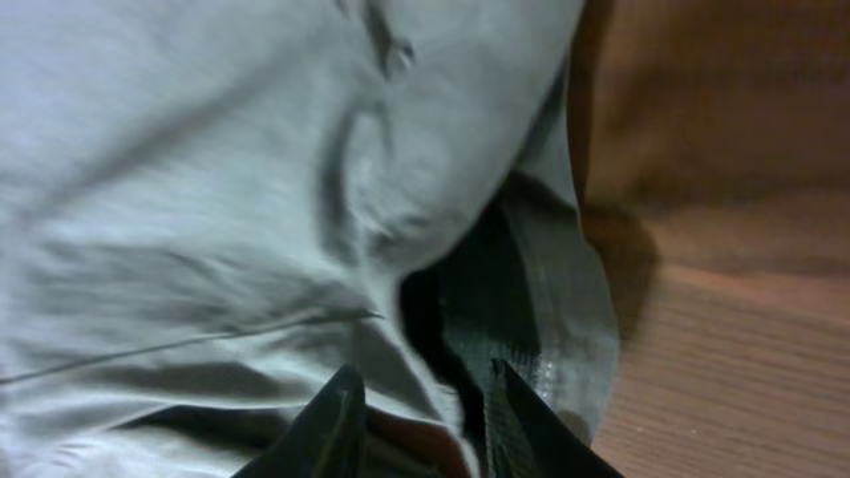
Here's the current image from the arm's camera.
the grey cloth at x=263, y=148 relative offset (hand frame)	left by 55 mm, up by 37 mm, forward by 77 mm
